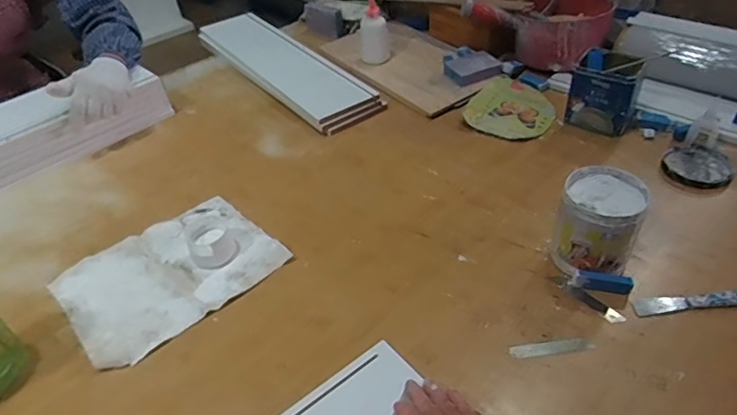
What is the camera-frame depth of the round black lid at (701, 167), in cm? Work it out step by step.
Opposite edges: (660, 161), (734, 173)
Real span parallel to the image plane ≈ 11.8 cm
Span in the image = √((734 - 660)² + (173 - 161)²) = 75 px
Focal length ≈ 520 px
Distance from the camera = focal length × real span / span in the image = 520 × 11.8 / 75 = 81.8 cm
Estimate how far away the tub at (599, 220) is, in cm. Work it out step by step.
Opposite edges: (601, 165), (601, 272)
Real span parallel to the image plane ≈ 13.9 cm
Span in the image = 272 - 165 = 107 px
Distance from the camera = focal length × real span / span in the image = 520 × 13.9 / 107 = 67.6 cm
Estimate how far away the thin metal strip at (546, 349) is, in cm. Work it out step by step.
Opposite edges: (509, 354), (592, 344)
Real span parallel to the image plane ≈ 9.8 cm
Span in the image = √((592 - 509)² + (354 - 344)²) = 84 px
Distance from the camera = focal length × real span / span in the image = 520 × 9.8 / 84 = 60.7 cm
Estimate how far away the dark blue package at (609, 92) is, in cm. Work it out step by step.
Opposite edges: (613, 52), (594, 132)
Real span parallel to the image plane ≈ 14.7 cm
Span in the image = √((613 - 594)² + (132 - 52)²) = 82 px
Distance from the camera = focal length × real span / span in the image = 520 × 14.7 / 82 = 93.2 cm
